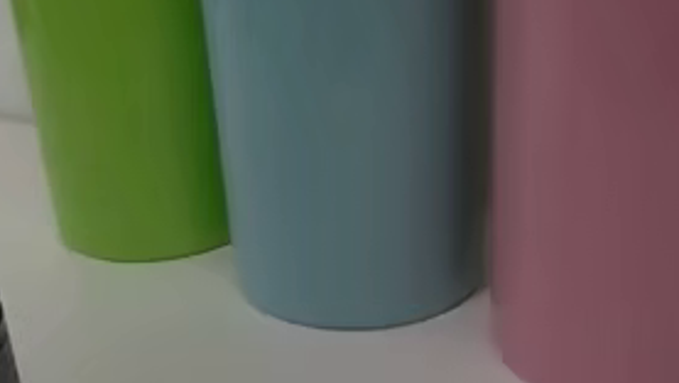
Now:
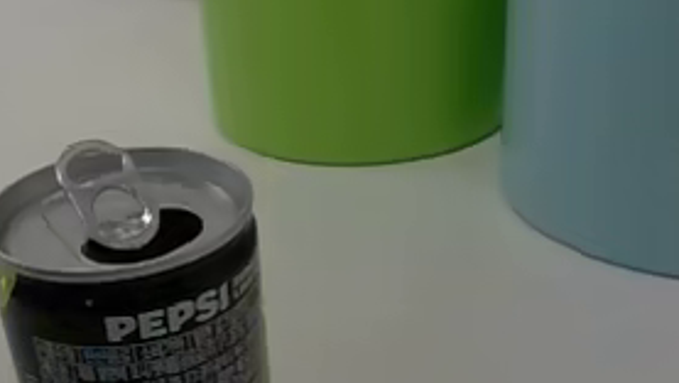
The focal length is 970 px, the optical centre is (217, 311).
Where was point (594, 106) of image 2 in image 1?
[261, 226]
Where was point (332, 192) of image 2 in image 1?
[127, 279]
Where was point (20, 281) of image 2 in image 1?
out of view
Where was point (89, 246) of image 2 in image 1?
out of view
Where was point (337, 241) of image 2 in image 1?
[122, 313]
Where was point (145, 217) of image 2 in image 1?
out of view
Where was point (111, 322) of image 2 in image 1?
out of view
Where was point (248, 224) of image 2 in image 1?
out of view
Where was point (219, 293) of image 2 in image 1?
out of view
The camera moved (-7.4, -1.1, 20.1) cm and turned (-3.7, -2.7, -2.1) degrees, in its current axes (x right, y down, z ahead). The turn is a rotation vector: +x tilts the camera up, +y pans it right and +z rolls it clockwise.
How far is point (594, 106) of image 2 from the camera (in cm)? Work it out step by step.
In image 1: (261, 226)
Lens distortion: small
Corrected for the turn = (261, 226) rotated by (3.7, 2.7, 2.1) degrees = (312, 165)
Shift in x = 312 − 594 = -282 px
Pixels from centre = 312 − 217 = 95 px
Depth = (focal length × move right − pixels from centre × move ahead) ÷ shift = (970 × (-7.4) − 95 × 20.1) ÷ (-282) = (-7178 − 1909.5) ÷ (-282) = -9087.5 ÷ (-282) = 32.2 cm
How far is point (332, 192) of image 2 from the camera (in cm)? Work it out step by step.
In image 1: (127, 279)
Lens distortion: small
Corrected for the turn = (127, 279) rotated by (3.7, 2.7, 2.1) degrees = (175, 214)
Shift in x = 175 − 332 = -157 px
Pixels from centre = 175 − 217 = -42 px
Depth = (focal length × move right − pixels from centre × move ahead) ÷ shift = (970 × (-7.4) − (-42) × 20.1) ÷ (-157) = (-7178 − (-844.2)) ÷ (-157) = -6333.8 ÷ (-157) = 40.3 cm
